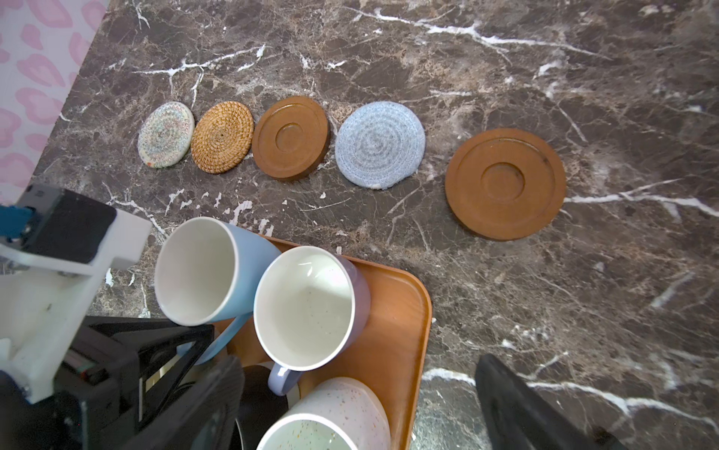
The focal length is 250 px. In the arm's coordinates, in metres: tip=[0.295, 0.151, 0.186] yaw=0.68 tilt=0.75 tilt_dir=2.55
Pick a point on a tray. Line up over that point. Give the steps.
Tray: at (401, 311)
Spot straight below the gripper: (399, 320)
Error right in the picture ≈ 0.003 m
Error up in the picture ≈ 0.008 m
Picture right, in the arm's axes = (cos(yaw), sin(yaw)) = (cos(0.68), sin(0.68)) = (0.778, 0.629)
Picture up, in the arm's axes = (-sin(yaw), cos(yaw)) = (-0.629, 0.778)
Move = error right * picture right + error up * picture up = 0.003 * (0.778, 0.629) + 0.008 * (-0.629, 0.778) = (-0.003, 0.008) m
New position = tip + move = (0.295, 0.151) + (-0.003, 0.008) = (0.292, 0.159) m
Length of the move = sqrt((-0.003)^2 + 0.008^2) = 0.009 m
Lined up before the move (within 0.02 m)? 0.009 < 0.02, so yes
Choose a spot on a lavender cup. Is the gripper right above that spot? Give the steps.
Lavender cup: at (311, 308)
Spot straight below the gripper: (399, 320)
Error right in the picture ≈ -0.095 m
Error up in the picture ≈ 0.011 m
Picture right, in the arm's axes = (cos(yaw), sin(yaw)) = (cos(0.68), sin(0.68)) = (0.778, 0.629)
Picture up, in the arm's axes = (-sin(yaw), cos(yaw)) = (-0.629, 0.778)
Move = error right * picture right + error up * picture up = -0.095 * (0.778, 0.629) + 0.011 * (-0.629, 0.778) = (-0.081, -0.051) m
New position = tip + move = (0.295, 0.151) + (-0.081, -0.051) = (0.214, 0.100) m
Length of the move = sqrt((-0.081)^2 + (-0.051)^2) = 0.096 m
Lined up (within 0.02 m)? 0.096 >= 0.02, so no
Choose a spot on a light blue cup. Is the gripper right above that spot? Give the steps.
Light blue cup: at (202, 268)
Spot straight below the gripper: (399, 320)
Error right in the picture ≈ -0.177 m
Error up in the picture ≈ 0.048 m
Picture right, in the arm's axes = (cos(yaw), sin(yaw)) = (cos(0.68), sin(0.68)) = (0.778, 0.629)
Picture up, in the arm's axes = (-sin(yaw), cos(yaw)) = (-0.629, 0.778)
Move = error right * picture right + error up * picture up = -0.177 * (0.778, 0.629) + 0.048 * (-0.629, 0.778) = (-0.168, -0.074) m
New position = tip + move = (0.295, 0.151) + (-0.168, -0.074) = (0.127, 0.077) m
Length of the move = sqrt((-0.168)^2 + (-0.074)^2) = 0.184 m
Lined up (within 0.02 m)? 0.184 >= 0.02, so no
